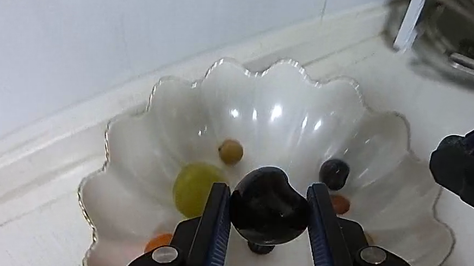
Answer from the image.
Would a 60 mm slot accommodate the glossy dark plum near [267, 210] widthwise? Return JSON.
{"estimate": true}
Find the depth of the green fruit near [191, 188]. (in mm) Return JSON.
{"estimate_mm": 247}
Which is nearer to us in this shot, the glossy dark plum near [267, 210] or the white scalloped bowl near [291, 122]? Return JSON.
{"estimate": "glossy dark plum"}
